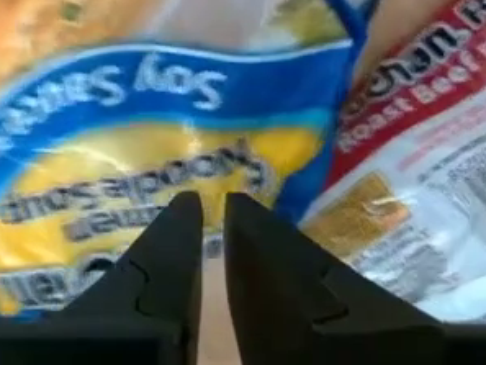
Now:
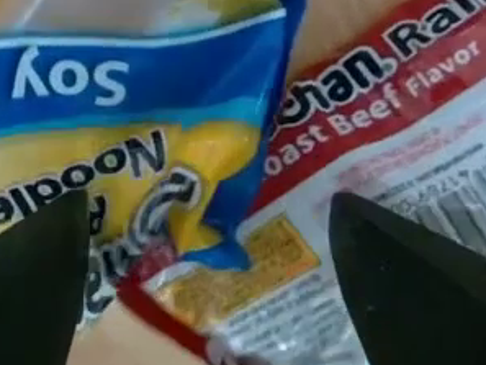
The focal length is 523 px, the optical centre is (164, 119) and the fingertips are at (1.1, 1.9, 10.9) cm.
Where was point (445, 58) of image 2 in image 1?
out of view
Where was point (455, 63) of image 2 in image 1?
out of view
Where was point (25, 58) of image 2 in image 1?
[147, 59]
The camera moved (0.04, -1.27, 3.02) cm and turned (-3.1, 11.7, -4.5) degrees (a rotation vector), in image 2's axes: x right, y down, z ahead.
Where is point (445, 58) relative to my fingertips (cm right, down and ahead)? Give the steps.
Match in image 1: out of view, so can't triangulate
Depth ≈ 11.0 cm
Right of the camera = (x - centre x) * depth / focal length = (445 - 164) * 11.0 / 523 = 5.9 cm
Down from the camera = (y - centre y) * depth / focal length = (58 - 119) * 11.0 / 523 = -1.3 cm
From the fingertips = (right, down, depth) - fingertips = (5.9, -1.3, 11.0) - (1.1, 1.9, 10.9) = (4.8, -3.2, 0.1) cm
Between the fingers? no
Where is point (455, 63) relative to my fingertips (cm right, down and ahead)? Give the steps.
Match in image 1: out of view, so can't triangulate
Depth ≈ 11.0 cm
Right of the camera = (x - centre x) * depth / focal length = (455 - 164) * 11.0 / 523 = 6.1 cm
Down from the camera = (y - centre y) * depth / focal length = (63 - 119) * 11.0 / 523 = -1.2 cm
From the fingertips = (right, down, depth) - fingertips = (6.1, -1.2, 11.0) - (1.1, 1.9, 10.9) = (5.0, -3.1, 0.1) cm
Between the fingers? no
